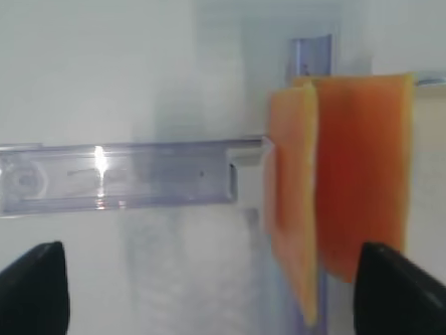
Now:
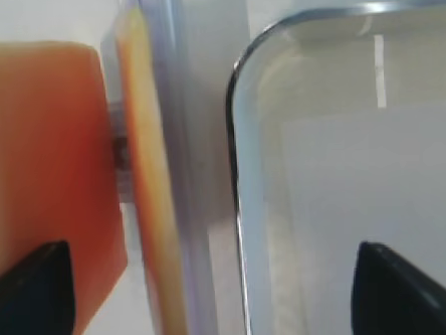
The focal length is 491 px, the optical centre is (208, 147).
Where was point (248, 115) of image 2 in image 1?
hidden
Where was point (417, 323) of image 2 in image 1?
on the gripper
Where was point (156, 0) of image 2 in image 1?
[314, 67]
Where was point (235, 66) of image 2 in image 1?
hidden
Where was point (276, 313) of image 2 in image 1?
hidden
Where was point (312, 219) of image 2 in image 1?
hidden
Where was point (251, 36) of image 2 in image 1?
hidden
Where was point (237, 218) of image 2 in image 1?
hidden
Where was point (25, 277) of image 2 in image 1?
on the gripper
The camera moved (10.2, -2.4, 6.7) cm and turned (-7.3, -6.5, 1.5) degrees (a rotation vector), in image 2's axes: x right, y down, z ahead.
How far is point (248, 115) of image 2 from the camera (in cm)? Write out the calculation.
In image 1: hidden, so can't triangulate
Depth ≈ 18.6 cm
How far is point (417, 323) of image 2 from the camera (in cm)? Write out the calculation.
In image 1: it moves with the camera, so can't triangulate
Depth ≈ 8.7 cm
